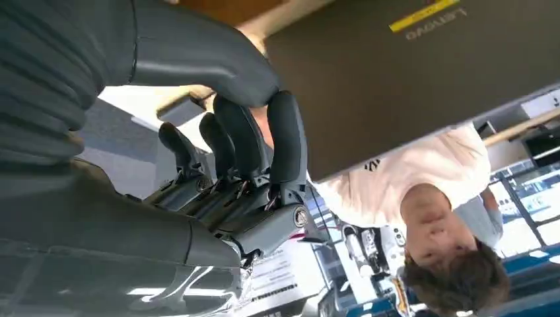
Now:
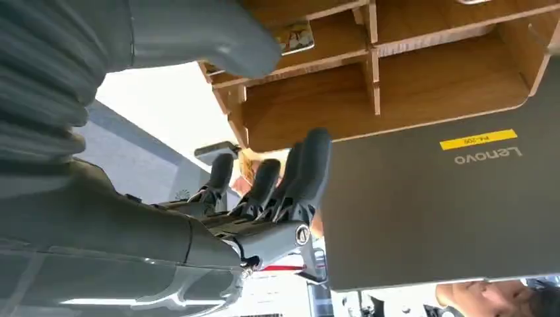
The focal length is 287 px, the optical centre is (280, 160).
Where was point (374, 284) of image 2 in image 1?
[351, 163]
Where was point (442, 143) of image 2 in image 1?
[391, 26]
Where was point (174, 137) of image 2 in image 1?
[129, 99]
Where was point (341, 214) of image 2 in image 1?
[309, 116]
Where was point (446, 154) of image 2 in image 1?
[398, 35]
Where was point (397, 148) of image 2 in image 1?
[351, 43]
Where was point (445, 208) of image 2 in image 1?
[405, 80]
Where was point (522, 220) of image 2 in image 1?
[476, 68]
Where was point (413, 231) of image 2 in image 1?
[379, 108]
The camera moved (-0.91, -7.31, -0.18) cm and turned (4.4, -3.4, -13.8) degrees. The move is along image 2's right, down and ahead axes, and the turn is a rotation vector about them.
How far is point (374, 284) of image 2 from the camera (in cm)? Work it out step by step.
In image 1: (351, 163)
Lens distortion: small
Without the rotation = (351, 163) rotated by (-4.4, 3.4, 13.8) degrees = (364, 204)
Shift in y = 204 − 284 = -80 px
Pixels from centre = 204 − 160 = 44 px
Depth = (focal length × move down − pixels from centre × move ahead) ÷ shift = (287 × (-7.31) − 44 × (-0.18)) ÷ (-80) = (-2097.97 − (-7.92)) ÷ (-80) = -2090.05 ÷ (-80) = 26.1 cm
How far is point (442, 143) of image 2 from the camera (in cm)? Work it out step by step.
In image 1: (391, 26)
Lens distortion: small
Without the rotation = (391, 26) rotated by (-4.4, 3.4, 13.8) degrees = (434, 80)
Shift in y = 80 − 143 = -63 px
Pixels from centre = 80 − 160 = -80 px
Depth = (focal length × move down − pixels from centre × move ahead) ÷ shift = (287 × (-7.31) − (-80) × (-0.18)) ÷ (-63) = (-2097.97 − 14.4) ÷ (-63) = -2112.37 ÷ (-63) = 33.5 cm
